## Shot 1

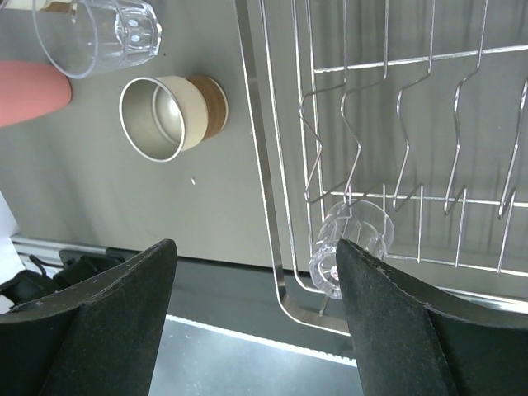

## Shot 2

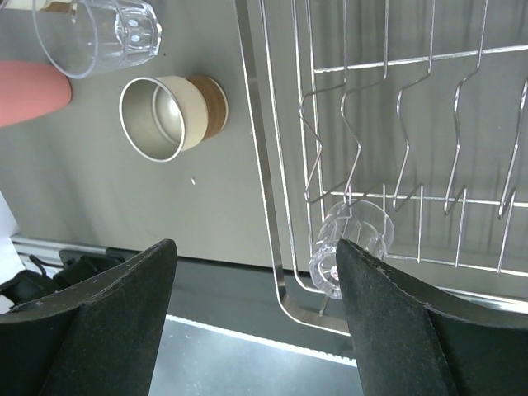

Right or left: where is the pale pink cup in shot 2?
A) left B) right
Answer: A
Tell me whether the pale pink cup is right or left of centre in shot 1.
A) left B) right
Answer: A
